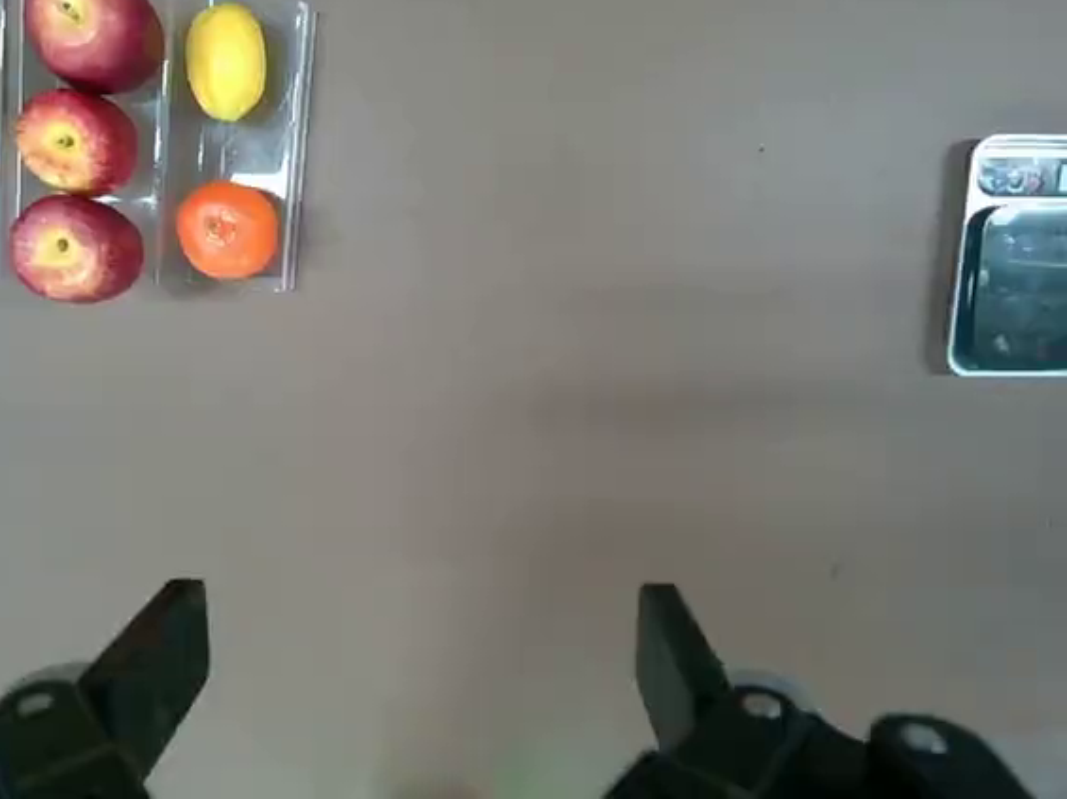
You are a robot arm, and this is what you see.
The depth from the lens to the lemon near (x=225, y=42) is 52.6 centimeters.
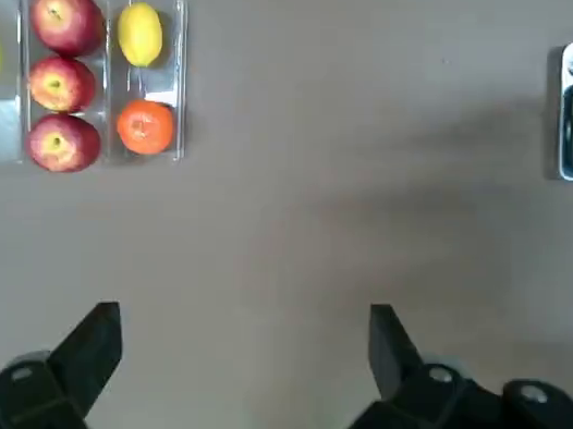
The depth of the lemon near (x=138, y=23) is 55.0 centimeters.
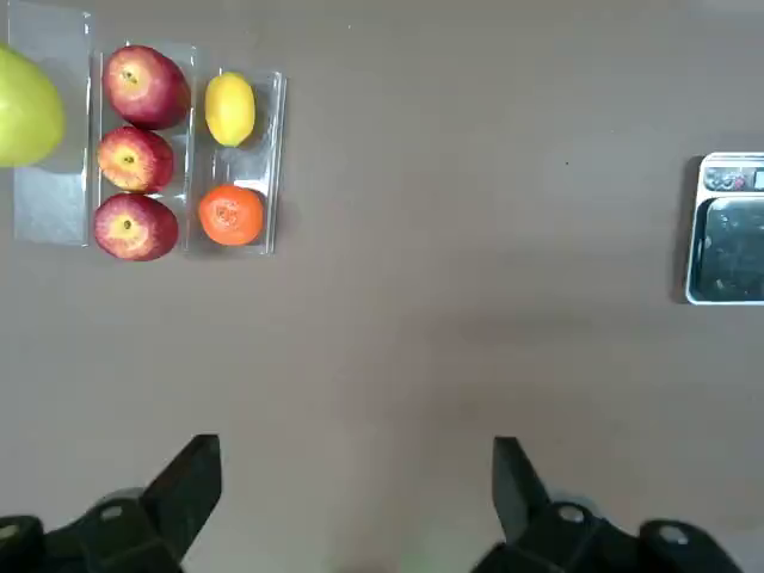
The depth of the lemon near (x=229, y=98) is 52.9 centimeters.
